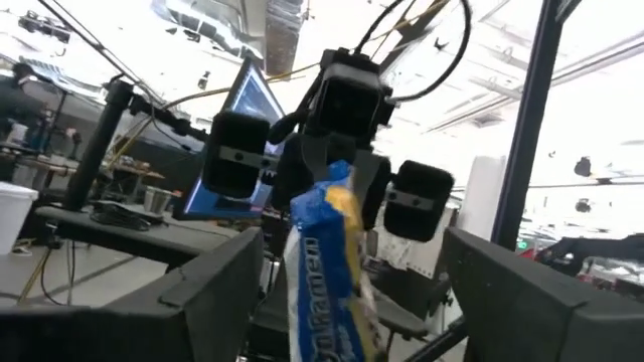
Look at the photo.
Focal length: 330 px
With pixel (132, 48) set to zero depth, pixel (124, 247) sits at -3.44 meters.
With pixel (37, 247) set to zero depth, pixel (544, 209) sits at 1.69 meters.
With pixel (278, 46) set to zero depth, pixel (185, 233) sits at -2.28 meters.
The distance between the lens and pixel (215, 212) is 0.91 meters.
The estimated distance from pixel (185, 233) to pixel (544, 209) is 5.40 meters.
